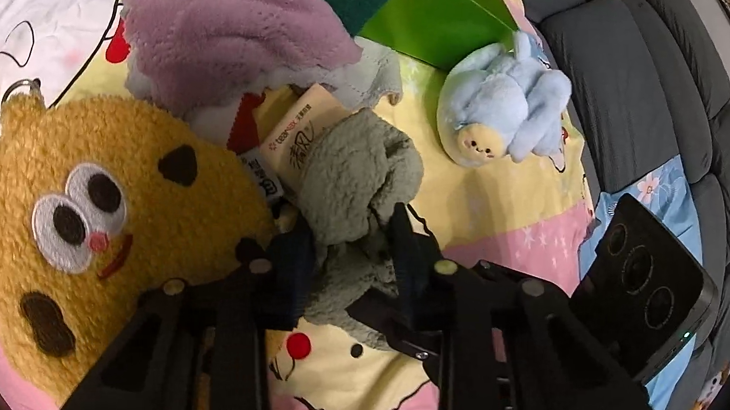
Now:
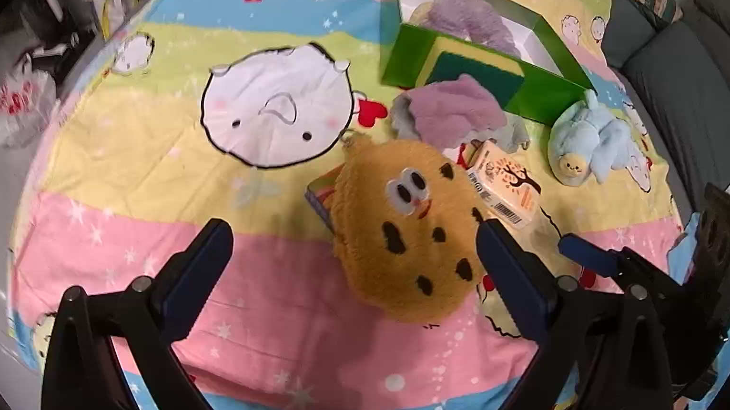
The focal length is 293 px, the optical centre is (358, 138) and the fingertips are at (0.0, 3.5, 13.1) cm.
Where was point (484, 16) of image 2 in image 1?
out of view
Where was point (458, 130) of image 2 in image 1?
[233, 69]
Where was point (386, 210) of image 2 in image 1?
[30, 267]
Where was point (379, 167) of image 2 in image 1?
[25, 166]
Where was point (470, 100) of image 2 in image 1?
[269, 10]
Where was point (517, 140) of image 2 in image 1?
[380, 88]
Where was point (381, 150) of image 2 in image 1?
[41, 125]
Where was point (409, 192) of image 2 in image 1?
[82, 222]
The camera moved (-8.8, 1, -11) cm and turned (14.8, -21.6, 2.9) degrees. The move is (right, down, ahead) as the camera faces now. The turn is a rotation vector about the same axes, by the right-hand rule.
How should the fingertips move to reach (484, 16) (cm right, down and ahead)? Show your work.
Match in image 1: out of view, so can't triangulate
Estimated depth ≈ 28.4 cm
Right of the camera ≈ 14.1 cm
Down from the camera ≈ -13.5 cm
From the fingertips = (right, down, depth) - fingertips = (14.1, -13.5, 28.4) - (0.0, 3.5, 13.1) = (14.1, -17.0, 15.3) cm
Between the fingers? no
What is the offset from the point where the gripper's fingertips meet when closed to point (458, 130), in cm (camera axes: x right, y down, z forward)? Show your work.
Match in image 1: (233, 69)
Lens distortion: too large to triangulate
Estimated depth ≈ 22.8 cm
Right of the camera ≈ 8.1 cm
Down from the camera ≈ -0.6 cm
From the fingertips = (right, down, depth) - fingertips = (8.1, -0.6, 22.8) - (0.0, 3.5, 13.1) = (8.1, -4.1, 9.7) cm
Between the fingers? no
